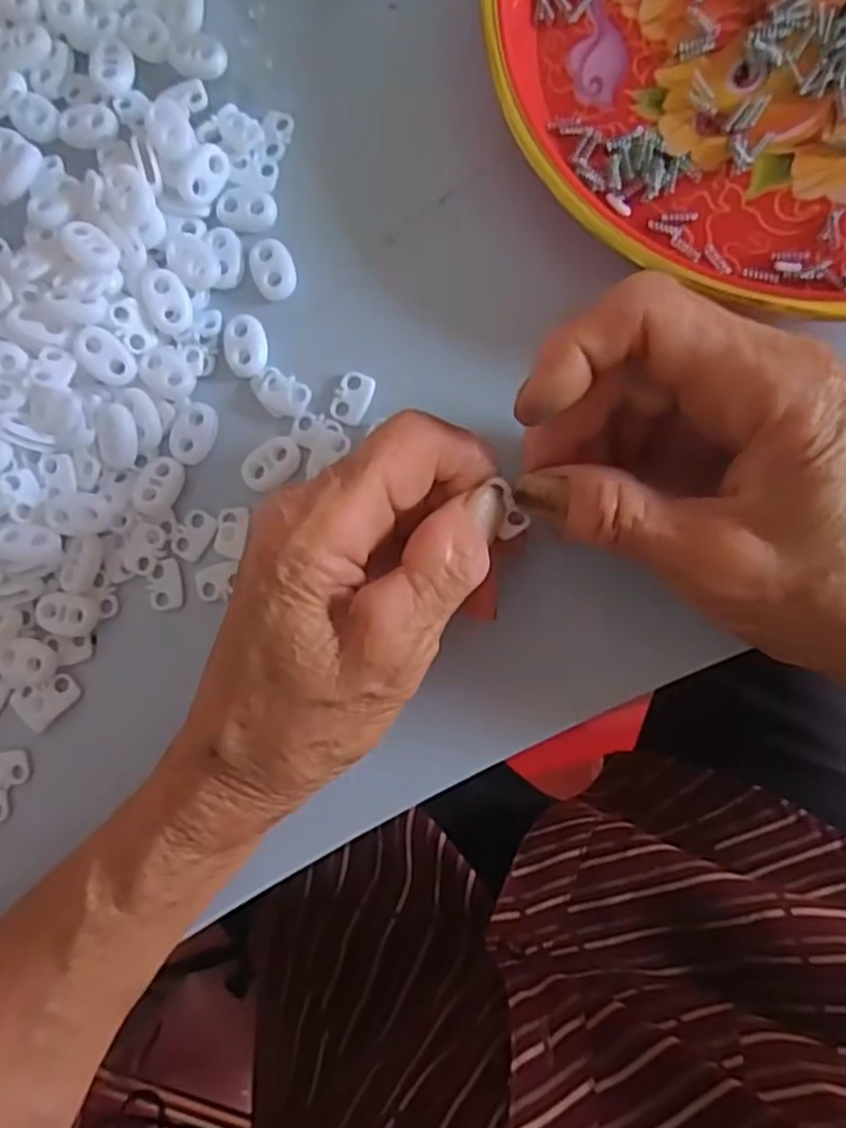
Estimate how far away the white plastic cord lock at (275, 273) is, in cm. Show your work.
Endpoints: (272, 239), (272, 301)
Physical span ≈ 2.2 cm
Apparent span = 301 - 239 = 62 px
Focal length ≈ 750 px
Depth = focal length · physical span / apparent span = 750 · 2.2 / 62 = 26.6 cm
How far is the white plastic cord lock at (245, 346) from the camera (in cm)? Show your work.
Endpoints: (245, 314), (245, 378)
Physical span ≈ 2.3 cm
Apparent span = 378 - 314 = 64 px
Depth = focal length · physical span / apparent span = 750 · 2.3 / 64 = 27.0 cm
